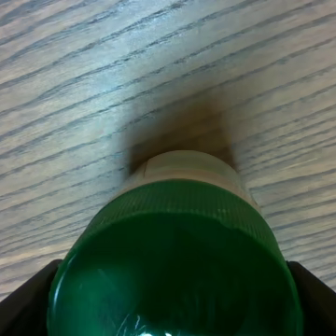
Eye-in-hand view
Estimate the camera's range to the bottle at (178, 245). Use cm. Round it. 7
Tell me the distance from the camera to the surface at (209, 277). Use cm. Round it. 7
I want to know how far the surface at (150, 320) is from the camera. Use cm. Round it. 7
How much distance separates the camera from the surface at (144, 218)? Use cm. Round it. 7
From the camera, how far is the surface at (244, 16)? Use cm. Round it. 14
